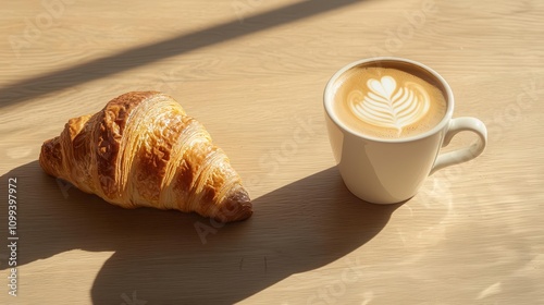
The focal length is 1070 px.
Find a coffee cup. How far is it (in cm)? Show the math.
Position in the image: (393, 126)
Edges: (325, 87), (465, 161)
Size in pixels = √((465 - 325)² + (161 - 87)²) = 158 px
Physical size ≈ 10.4 cm
Distance from the camera = focal length · physical size / size in pixels = 1070 · 10.4 / 158 = 70.4 cm
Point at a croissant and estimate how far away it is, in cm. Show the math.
Position in the image: (148, 159)
Edges: (48, 139), (246, 192)
Size in pixels = √((246 - 48)² + (192 - 139)²) = 205 px
Physical size ≈ 13.7 cm
Distance from the camera = focal length · physical size / size in pixels = 1070 · 13.7 / 205 = 71.5 cm
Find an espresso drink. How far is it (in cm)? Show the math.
Position in the image: (388, 100)
Edges: (334, 97), (446, 105)
Size in pixels = √((446 - 334)² + (105 - 97)²) = 112 px
Physical size ≈ 7.4 cm
Distance from the camera = focal length · physical size / size in pixels = 1070 · 7.4 / 112 = 70.7 cm
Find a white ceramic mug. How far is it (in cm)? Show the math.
Position in the image: (397, 155)
Edges: (334, 155), (486, 135)
Size in pixels = √((486 - 334)² + (155 - 135)²) = 153 px
Physical size ≈ 10.0 cm
Distance from the camera = focal length · physical size / size in pixels = 1070 · 10.0 / 153 = 69.9 cm
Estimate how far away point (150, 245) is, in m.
0.715
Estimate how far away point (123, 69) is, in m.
0.833
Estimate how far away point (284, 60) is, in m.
0.836
